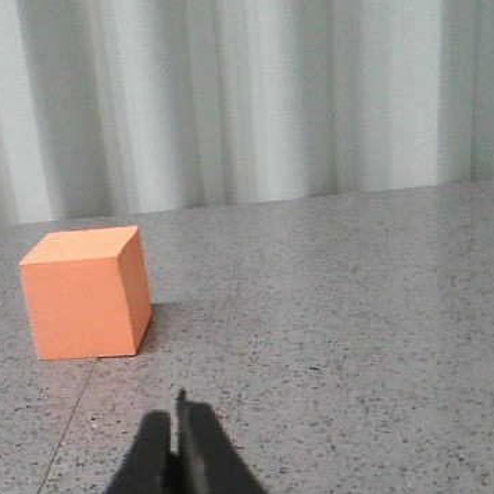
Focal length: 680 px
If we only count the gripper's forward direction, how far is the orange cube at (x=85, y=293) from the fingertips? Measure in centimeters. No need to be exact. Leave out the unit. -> 26
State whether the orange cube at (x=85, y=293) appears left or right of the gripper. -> left
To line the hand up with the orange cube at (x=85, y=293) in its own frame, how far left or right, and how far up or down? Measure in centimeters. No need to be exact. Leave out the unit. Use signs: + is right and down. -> -5, 8
